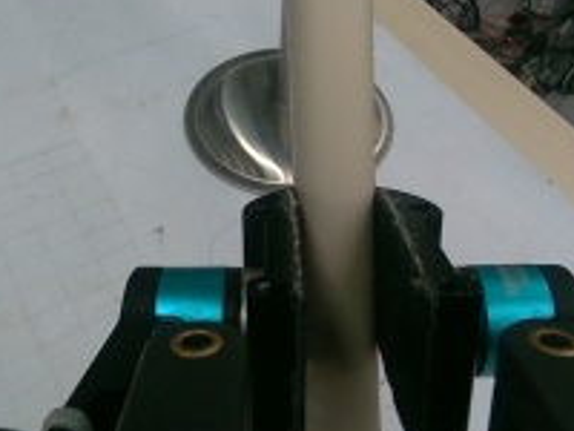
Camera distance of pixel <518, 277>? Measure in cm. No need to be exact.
8cm
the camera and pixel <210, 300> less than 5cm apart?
no
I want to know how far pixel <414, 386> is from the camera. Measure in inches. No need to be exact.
3in
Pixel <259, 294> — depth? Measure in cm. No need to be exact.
8cm
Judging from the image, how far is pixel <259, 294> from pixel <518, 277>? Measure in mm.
33mm
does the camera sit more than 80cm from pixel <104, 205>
no
